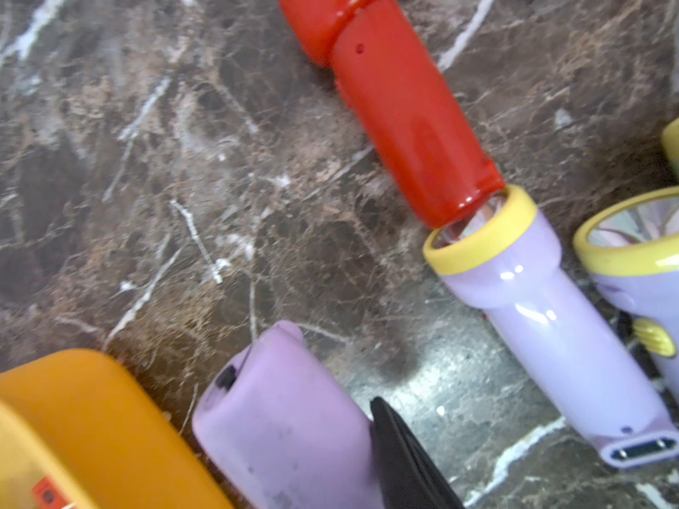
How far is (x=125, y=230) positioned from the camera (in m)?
0.16

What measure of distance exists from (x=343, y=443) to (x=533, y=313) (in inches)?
3.40

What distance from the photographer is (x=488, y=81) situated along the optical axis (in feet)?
0.50

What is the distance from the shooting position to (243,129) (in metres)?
0.15

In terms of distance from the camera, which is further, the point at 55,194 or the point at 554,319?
the point at 55,194

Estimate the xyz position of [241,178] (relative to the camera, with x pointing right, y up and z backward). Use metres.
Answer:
(-0.056, 0.040, -0.154)

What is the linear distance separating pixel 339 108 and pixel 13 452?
11.42 inches

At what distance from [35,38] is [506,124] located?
0.886 ft

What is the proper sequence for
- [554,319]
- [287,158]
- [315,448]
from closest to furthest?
[315,448], [554,319], [287,158]

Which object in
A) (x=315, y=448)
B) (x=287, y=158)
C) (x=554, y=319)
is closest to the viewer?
(x=315, y=448)

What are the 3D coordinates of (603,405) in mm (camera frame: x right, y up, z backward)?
(100, -54, -121)

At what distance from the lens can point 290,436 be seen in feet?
0.24

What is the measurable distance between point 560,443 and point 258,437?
16.9cm

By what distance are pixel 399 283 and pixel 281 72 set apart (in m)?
0.12

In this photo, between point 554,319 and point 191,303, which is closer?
point 554,319

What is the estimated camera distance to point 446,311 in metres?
0.16

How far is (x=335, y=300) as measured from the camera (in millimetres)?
158

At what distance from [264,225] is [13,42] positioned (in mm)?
186

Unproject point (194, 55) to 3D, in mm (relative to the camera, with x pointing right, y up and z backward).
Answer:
(-81, 103, -151)

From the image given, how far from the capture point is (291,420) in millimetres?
72

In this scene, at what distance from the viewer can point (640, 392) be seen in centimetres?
12.1

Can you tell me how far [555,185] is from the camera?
0.505 ft

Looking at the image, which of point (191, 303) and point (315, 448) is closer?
point (315, 448)
